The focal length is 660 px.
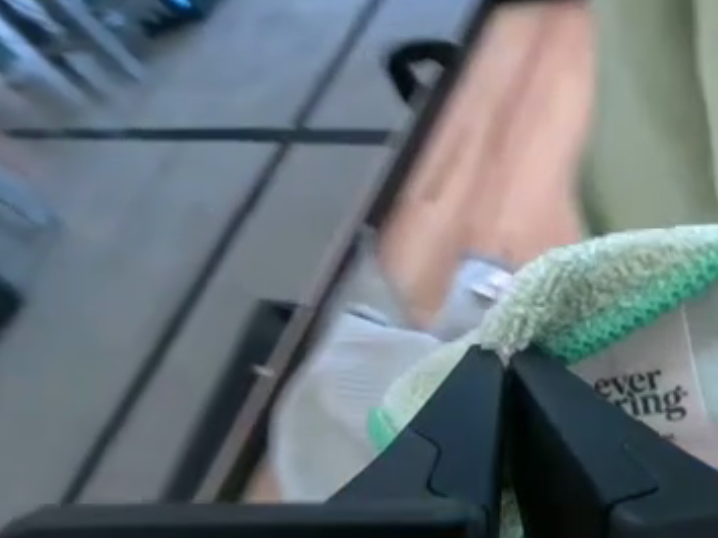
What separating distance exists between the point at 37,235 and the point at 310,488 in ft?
9.044

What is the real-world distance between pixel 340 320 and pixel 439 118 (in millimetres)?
268

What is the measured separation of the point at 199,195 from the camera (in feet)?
8.133

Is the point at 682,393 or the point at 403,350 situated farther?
the point at 403,350

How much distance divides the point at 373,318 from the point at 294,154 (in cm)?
181.4

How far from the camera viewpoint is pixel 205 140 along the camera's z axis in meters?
2.677

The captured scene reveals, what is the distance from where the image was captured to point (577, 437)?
7.0 centimetres

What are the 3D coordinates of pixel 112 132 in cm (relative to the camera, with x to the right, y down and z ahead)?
(-111.6, -62.7, 314.0)

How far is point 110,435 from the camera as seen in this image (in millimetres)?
1990

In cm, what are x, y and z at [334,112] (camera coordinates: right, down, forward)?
(-7.9, -55.8, 235.1)

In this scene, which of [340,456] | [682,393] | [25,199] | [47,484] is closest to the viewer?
[682,393]

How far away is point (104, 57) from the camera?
341.9cm

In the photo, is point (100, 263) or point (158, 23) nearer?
point (100, 263)

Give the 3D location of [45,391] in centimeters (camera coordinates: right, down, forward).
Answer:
(-101.0, 39.8, 226.9)

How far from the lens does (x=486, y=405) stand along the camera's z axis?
80mm

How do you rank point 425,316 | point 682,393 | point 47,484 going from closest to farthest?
point 682,393 → point 425,316 → point 47,484

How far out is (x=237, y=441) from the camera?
57.6cm

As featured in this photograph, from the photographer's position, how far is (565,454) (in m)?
0.069

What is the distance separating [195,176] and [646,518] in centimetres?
261.4

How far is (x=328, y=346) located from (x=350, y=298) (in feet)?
0.189

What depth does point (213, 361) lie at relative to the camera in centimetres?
194.6

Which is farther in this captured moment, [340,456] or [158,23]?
[158,23]

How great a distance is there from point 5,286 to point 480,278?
2.528 metres
